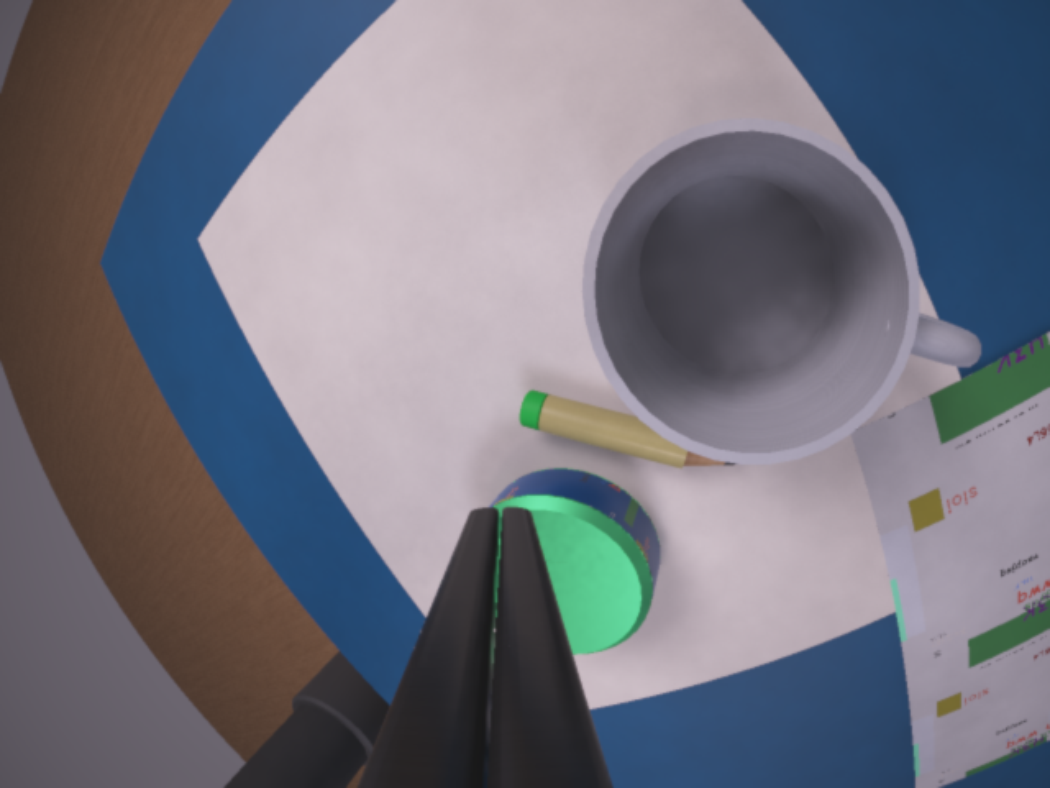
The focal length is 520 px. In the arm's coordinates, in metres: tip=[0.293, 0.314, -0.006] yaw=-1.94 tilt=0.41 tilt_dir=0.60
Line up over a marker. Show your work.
Marker: at (604, 430)
Spot straight below the gripper: (585, 408)
Offset right in the picture ≈ 0.009 m
Offset up in the picture ≈ -0.006 m
Picture right, in the arm's axes = (cos(yaw), sin(yaw)) = (cos(-1.94), sin(-1.94)) = (-0.361, -0.933)
Picture up, in the arm's axes = (-sin(yaw), cos(yaw)) = (0.933, -0.361)
Move = offset right × picture right + offset up × picture up = 0.009 × (-0.361, -0.933) + (-0.006) × (0.933, -0.361) = (-0.009, -0.006) m
Target = tip + move = (0.293, 0.314) + (-0.009, -0.006) = (0.284, 0.308) m
Distance to move = √((-0.009)² + (-0.006)²) = 0.011 m
Already lined up (within 0.02 m)? 0.011 < 0.02, so yes
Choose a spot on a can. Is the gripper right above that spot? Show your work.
Can: at (591, 552)
Spot straight below the gripper: (585, 408)
Offset right in the picture ≈ 0.009 m
Offset up in the picture ≈ -0.050 m
Picture right, in the arm's axes = (cos(yaw), sin(yaw)) = (cos(-1.94), sin(-1.94)) = (-0.361, -0.933)
Picture up, in the arm's axes = (-sin(yaw), cos(yaw)) = (0.933, -0.361)
Move = offset right × picture right + offset up × picture up = 0.009 × (-0.361, -0.933) + (-0.050) × (0.933, -0.361) = (-0.050, 0.010) m
Target = tip + move = (0.293, 0.314) + (-0.050, 0.010) = (0.243, 0.324) m
Distance to move = √((-0.050)² + 0.010²) = 0.051 m
Lined up (within 0.02 m)? 0.051 ≥ 0.02, so no
